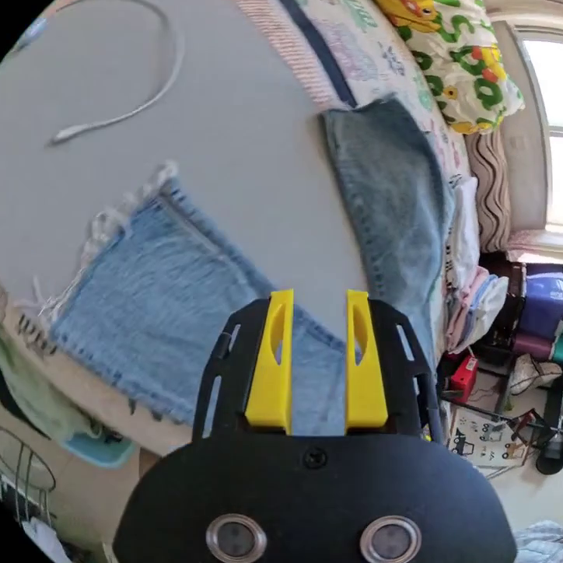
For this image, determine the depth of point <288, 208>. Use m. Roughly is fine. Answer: Approximately 0.27 m
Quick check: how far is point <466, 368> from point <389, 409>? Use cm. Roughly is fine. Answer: Approximately 172 cm
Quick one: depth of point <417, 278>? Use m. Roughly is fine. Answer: Approximately 0.38 m
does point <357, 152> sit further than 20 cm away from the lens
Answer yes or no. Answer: Yes
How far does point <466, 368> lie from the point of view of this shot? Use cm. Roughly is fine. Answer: Approximately 109 cm
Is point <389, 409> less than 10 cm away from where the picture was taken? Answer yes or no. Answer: Yes
